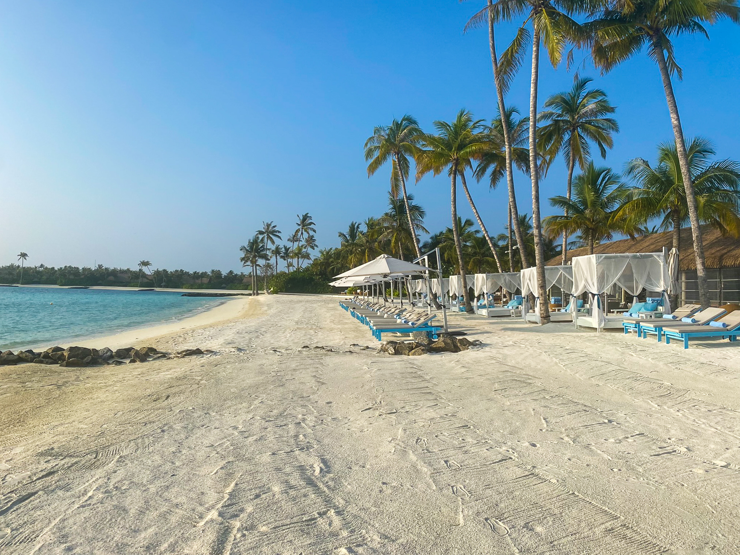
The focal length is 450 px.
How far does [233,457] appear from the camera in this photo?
3635 millimetres

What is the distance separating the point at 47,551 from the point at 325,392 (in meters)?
3.57

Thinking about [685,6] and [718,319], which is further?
[685,6]

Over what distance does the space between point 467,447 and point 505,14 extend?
1460 cm

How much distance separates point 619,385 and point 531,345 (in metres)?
3.23

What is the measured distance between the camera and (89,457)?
144 inches

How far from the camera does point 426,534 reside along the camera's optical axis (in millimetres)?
2496

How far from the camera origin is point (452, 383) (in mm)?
6086

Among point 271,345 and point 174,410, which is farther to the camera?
point 271,345

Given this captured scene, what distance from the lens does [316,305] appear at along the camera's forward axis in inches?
1241

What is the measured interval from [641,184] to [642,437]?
54.2 ft

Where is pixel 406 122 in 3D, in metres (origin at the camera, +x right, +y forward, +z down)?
(1.88, 23.48, -8.08)

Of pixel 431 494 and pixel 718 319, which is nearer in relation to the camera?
pixel 431 494

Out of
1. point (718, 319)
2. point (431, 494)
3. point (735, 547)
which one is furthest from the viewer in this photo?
point (718, 319)

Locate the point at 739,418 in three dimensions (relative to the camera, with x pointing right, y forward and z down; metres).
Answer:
(3.57, 4.35, 1.37)

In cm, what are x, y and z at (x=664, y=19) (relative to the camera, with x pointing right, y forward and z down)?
(808, 1238, -710)

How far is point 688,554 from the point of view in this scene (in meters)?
2.27

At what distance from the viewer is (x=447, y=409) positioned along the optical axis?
4.89m

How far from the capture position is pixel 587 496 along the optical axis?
2893mm

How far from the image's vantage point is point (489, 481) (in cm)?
314

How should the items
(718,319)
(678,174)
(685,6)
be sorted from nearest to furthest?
(718,319), (685,6), (678,174)

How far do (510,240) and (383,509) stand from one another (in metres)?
22.3

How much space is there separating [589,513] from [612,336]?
27.6 feet
